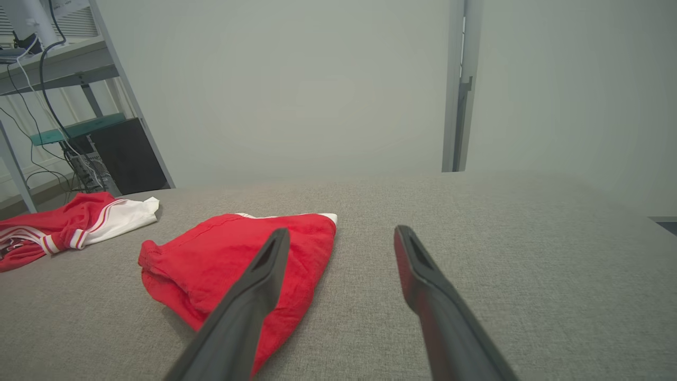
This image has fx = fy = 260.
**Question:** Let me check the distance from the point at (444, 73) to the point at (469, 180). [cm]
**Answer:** 37.1 cm.

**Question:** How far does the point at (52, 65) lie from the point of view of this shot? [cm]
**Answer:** 84.6 cm.

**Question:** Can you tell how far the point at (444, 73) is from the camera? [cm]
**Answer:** 64.7 cm.

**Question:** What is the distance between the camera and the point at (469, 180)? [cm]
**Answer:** 42.7 cm.

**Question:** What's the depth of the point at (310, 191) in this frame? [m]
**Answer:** 0.456 m.

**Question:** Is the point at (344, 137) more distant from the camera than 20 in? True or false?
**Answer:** True.

